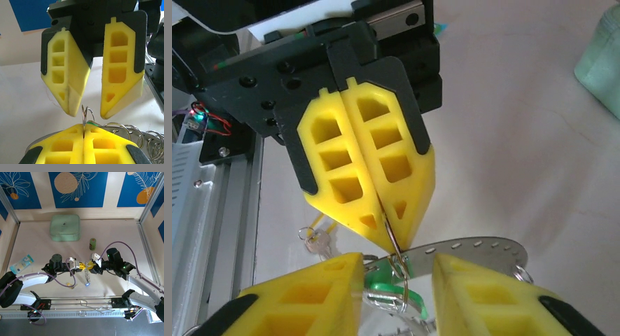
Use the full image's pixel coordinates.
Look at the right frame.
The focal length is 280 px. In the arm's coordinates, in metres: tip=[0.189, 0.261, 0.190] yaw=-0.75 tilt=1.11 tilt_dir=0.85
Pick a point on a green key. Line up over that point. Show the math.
Green key: pixel (386, 288)
Where the gripper would land: (399, 274)
Offset right in the picture ~ -0.004 m
Offset up in the picture ~ -0.004 m
Picture right, in the arm's axes = (cos(yaw), sin(yaw)) = (cos(-0.75), sin(-0.75)) = (0.732, -0.682)
Picture up, in the arm's axes = (-sin(yaw), cos(yaw)) = (0.682, 0.732)
Move = offset right * picture right + offset up * picture up = -0.004 * (0.732, -0.682) + (-0.004) * (0.682, 0.732) = (-0.006, 0.000) m
Goal = tip + move = (0.189, 0.261) + (-0.006, 0.000) = (0.183, 0.261) m
Length of the move = sqrt((-0.006)**2 + 0.000**2) = 0.006 m
Lined up to begin with (within 0.02 m)? 0.006 < 0.02, so yes
